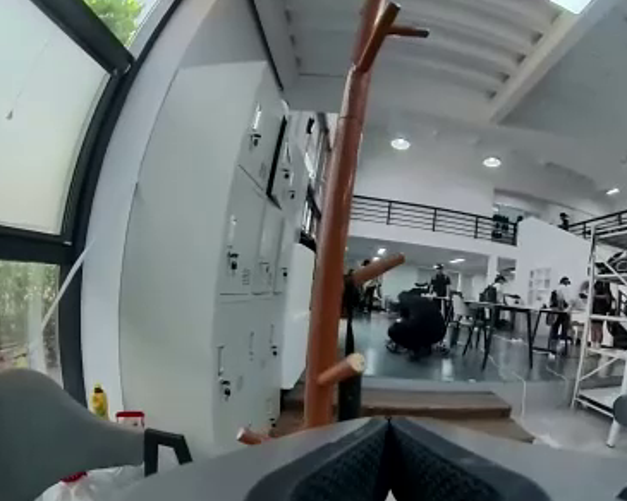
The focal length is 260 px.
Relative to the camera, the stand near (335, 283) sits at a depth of 0.3 meters.
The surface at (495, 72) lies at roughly 1.6 meters from the camera.
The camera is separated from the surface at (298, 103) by 2.4 meters.
